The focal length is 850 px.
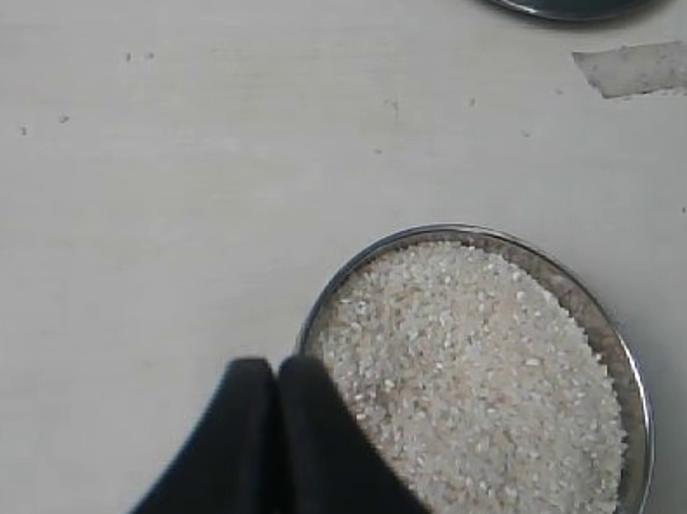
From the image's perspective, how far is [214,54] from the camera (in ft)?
1.381

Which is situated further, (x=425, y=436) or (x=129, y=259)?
(x=129, y=259)

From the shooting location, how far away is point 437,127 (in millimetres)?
442

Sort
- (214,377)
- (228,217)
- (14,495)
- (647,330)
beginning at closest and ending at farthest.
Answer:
(14,495)
(214,377)
(228,217)
(647,330)

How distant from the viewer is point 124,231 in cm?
37.9

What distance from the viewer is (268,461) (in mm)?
92

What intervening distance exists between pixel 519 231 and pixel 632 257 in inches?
2.34

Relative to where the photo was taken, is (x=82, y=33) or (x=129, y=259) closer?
(x=129, y=259)

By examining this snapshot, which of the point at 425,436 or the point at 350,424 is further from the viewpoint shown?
the point at 425,436

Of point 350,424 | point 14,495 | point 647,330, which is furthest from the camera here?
point 647,330

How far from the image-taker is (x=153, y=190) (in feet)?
1.276

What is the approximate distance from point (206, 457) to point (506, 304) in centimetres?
28.3

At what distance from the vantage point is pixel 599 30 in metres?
0.492

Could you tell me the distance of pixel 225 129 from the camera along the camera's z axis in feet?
1.342

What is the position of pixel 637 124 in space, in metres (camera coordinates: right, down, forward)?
(0.157, -0.072, 0.476)

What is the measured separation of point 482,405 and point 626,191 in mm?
172

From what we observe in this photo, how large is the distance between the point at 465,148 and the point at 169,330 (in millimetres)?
178

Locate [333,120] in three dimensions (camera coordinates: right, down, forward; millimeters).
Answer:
(-5, -69, 427)

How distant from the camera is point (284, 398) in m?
0.103

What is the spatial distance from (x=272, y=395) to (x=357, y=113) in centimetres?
34.1

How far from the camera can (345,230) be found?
40.9 cm

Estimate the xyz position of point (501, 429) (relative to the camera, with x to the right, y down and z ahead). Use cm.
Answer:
(6.0, 6.6, 34.3)

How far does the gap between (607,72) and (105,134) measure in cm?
27.6
